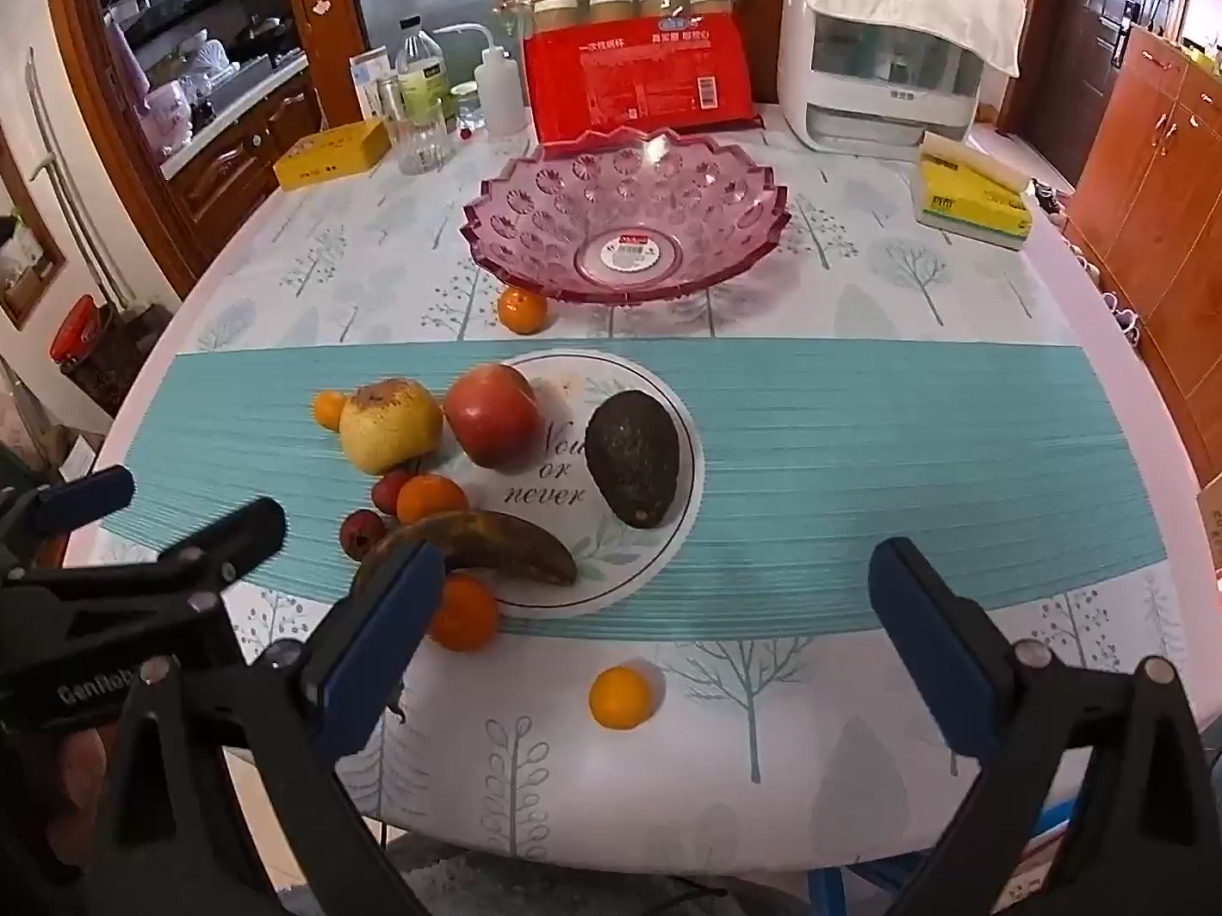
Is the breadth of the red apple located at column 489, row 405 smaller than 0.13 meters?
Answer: yes
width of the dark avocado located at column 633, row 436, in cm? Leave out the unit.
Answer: 5.5
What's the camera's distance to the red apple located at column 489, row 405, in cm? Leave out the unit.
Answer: 30.8
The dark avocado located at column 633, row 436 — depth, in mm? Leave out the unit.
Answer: 300
